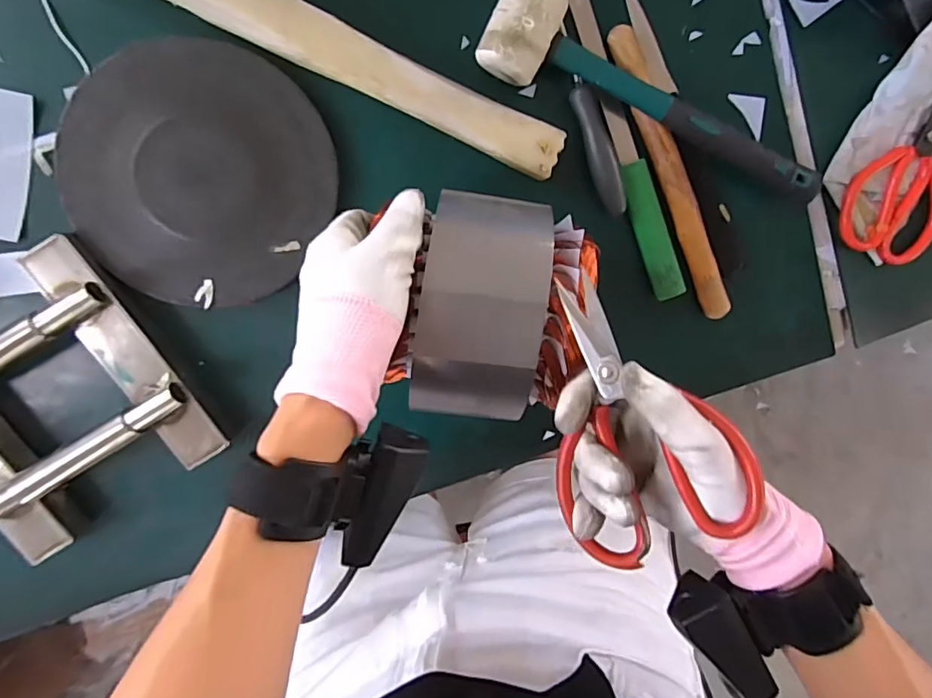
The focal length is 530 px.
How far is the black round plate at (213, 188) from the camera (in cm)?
40.2
